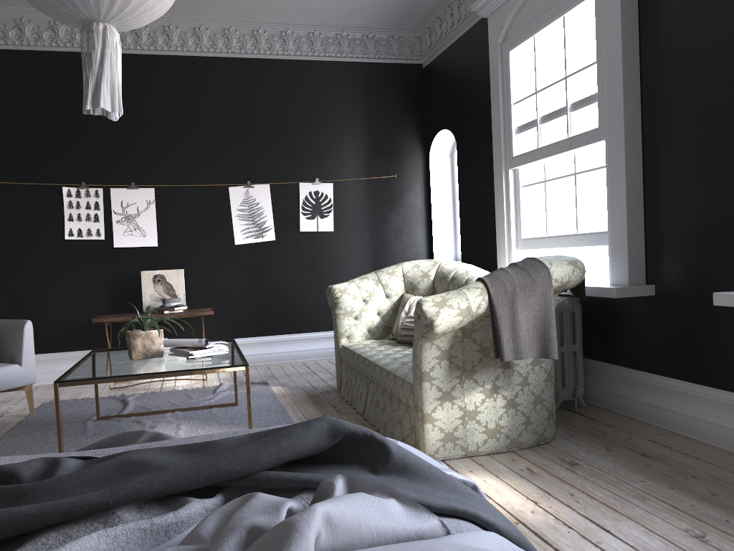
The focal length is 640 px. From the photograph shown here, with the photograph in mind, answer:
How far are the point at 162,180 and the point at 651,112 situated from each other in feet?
16.6

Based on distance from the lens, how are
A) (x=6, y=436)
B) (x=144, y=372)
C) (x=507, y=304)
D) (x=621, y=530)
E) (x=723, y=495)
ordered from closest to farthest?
(x=621, y=530)
(x=723, y=495)
(x=507, y=304)
(x=144, y=372)
(x=6, y=436)

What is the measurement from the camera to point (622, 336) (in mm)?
4447

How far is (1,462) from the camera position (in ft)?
5.20

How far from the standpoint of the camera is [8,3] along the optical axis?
641 centimetres

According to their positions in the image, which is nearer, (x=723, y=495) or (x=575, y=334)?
(x=723, y=495)

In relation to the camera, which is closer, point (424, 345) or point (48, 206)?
point (424, 345)

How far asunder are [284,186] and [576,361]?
4.10m

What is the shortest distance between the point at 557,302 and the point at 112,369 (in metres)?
3.05

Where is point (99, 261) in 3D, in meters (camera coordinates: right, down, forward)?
(-2.91, -0.29, 6.91)

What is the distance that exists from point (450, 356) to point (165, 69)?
17.0ft

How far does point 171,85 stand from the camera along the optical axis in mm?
7044

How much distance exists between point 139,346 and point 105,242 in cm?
310

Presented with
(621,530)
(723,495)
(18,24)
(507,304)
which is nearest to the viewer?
(621,530)

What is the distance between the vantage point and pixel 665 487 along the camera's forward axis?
307 cm

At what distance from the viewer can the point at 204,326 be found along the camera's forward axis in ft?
23.7

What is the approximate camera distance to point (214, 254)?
7226 millimetres

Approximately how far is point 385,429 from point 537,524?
5.17ft

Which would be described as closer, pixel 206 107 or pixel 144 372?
pixel 144 372

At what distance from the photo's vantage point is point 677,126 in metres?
3.83

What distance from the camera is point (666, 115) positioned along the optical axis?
3.91m

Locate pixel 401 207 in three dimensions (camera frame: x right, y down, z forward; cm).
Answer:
(42, -99, 779)

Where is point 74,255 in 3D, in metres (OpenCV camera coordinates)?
(-3.15, -0.35, 6.84)
